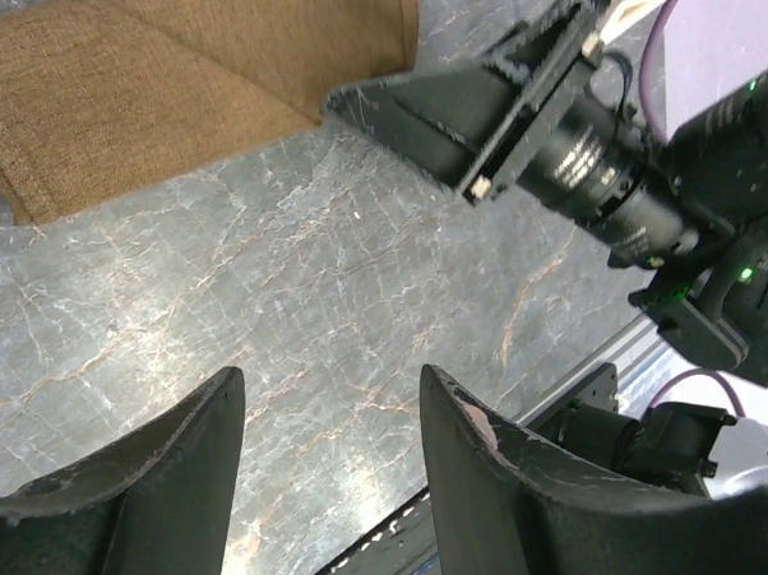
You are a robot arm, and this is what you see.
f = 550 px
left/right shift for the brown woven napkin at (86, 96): left by 10.4 centimetres
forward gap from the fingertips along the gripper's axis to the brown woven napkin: 13.9 centimetres
